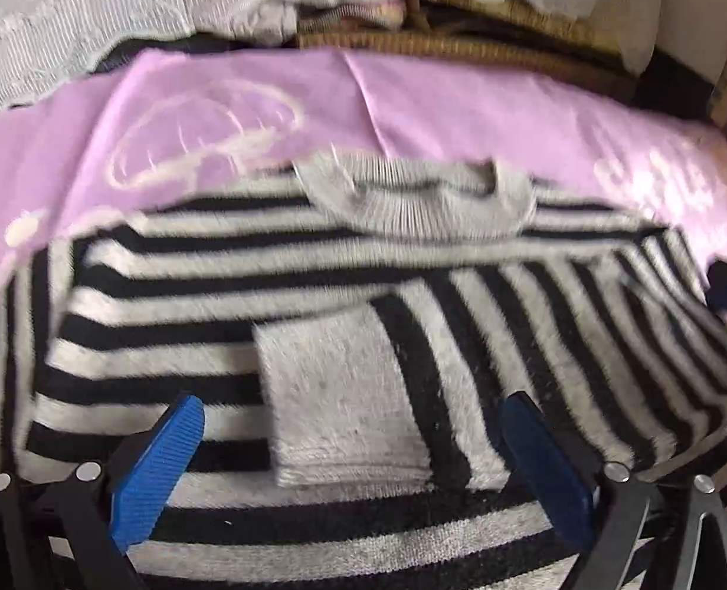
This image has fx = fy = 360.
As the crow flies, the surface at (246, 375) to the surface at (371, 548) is 8.1 cm.
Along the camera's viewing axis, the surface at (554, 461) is 7.5 cm out.
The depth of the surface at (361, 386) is 13.1 cm.
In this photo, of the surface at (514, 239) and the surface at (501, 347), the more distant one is the surface at (514, 239).
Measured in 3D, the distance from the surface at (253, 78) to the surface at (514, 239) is 26.1 cm.
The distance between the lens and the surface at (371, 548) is 9.8 cm.
